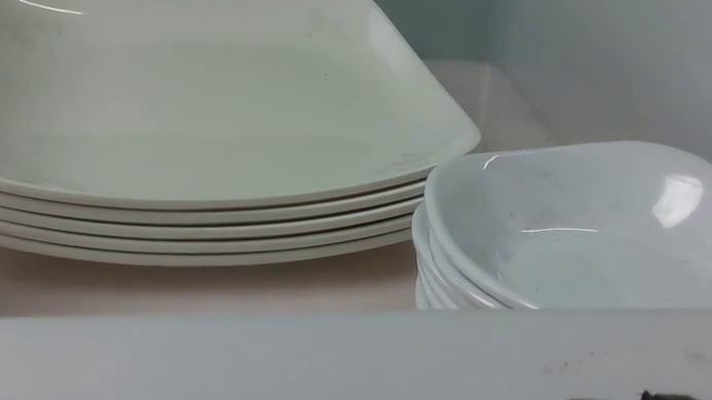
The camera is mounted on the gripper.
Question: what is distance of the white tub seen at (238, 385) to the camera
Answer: 11.2 centimetres

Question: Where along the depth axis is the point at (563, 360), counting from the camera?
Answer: 13.4 centimetres

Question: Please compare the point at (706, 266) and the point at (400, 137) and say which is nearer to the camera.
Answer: The point at (706, 266)

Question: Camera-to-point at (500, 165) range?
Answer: 34.8 centimetres

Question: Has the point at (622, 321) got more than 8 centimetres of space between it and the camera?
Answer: Yes

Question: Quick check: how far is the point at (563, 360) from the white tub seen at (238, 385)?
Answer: 4.9 centimetres

